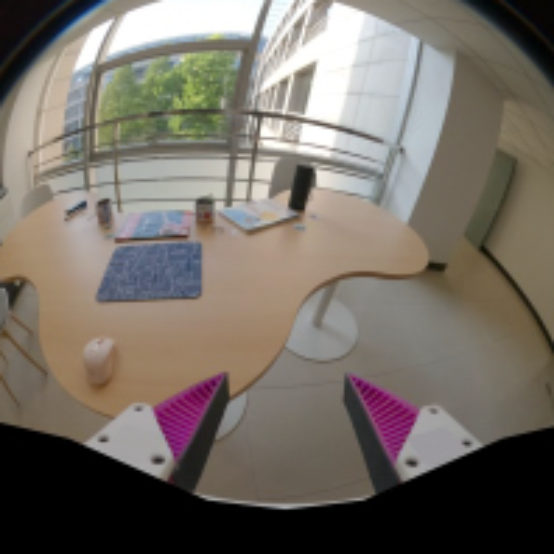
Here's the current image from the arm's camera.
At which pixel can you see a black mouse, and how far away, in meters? I don't see a black mouse.
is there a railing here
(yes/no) yes
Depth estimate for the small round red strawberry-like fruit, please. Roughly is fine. I don't see any small round red strawberry-like fruit in this image.
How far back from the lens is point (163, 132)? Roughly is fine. ~1.7 m
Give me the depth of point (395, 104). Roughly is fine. ~1.9 m
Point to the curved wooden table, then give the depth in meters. (309, 256), 0.8 m
